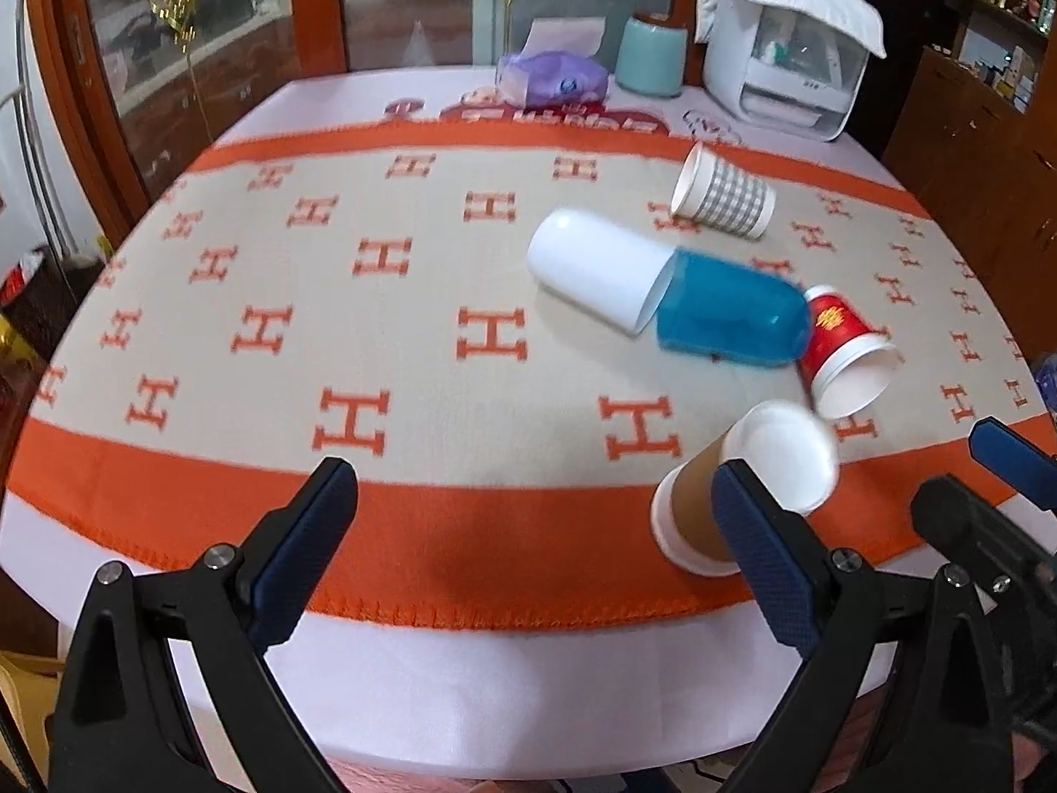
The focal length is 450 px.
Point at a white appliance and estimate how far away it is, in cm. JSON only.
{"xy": [791, 38], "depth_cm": 49.1}
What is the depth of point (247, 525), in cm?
20.2
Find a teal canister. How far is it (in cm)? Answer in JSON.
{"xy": [649, 65], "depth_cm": 58.4}
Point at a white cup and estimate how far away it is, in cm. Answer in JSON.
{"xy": [613, 271], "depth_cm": 27.6}
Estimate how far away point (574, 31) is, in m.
0.499
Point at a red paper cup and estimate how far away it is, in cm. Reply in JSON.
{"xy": [860, 373], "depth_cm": 25.2}
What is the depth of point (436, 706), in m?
0.156
